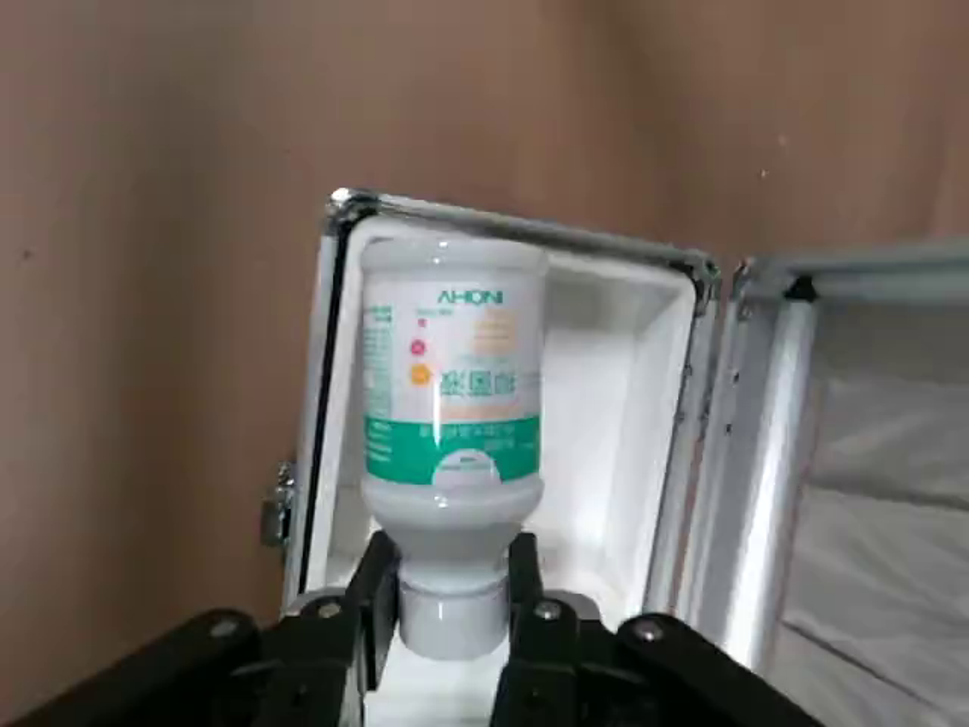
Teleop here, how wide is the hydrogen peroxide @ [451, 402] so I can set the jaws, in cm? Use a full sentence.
The estimated width of the hydrogen peroxide @ [451, 402] is 4.1 centimetres.
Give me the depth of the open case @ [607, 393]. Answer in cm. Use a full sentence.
Measured from the camera, the open case @ [607, 393] is 28.1 centimetres away.
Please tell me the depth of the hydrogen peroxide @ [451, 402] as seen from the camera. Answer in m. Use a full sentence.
The depth of the hydrogen peroxide @ [451, 402] is 0.128 metres.
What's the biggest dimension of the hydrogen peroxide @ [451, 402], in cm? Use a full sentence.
Tip to tip, the hydrogen peroxide @ [451, 402] measures about 9.7 centimetres.
